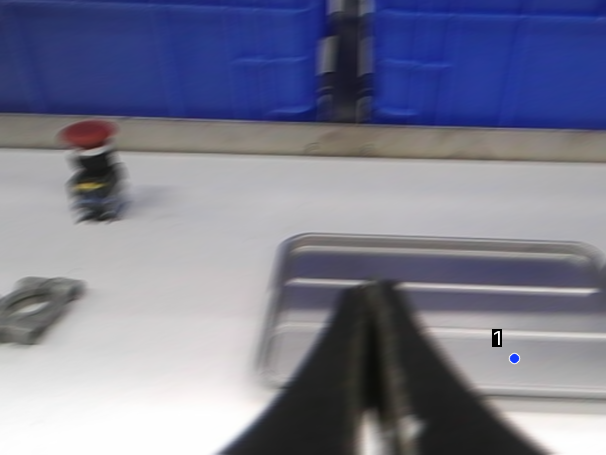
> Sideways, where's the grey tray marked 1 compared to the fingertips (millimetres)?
right by 90 millimetres
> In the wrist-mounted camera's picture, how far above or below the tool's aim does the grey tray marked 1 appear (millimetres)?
down by 159 millimetres
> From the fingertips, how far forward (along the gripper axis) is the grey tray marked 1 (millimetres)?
192 millimetres
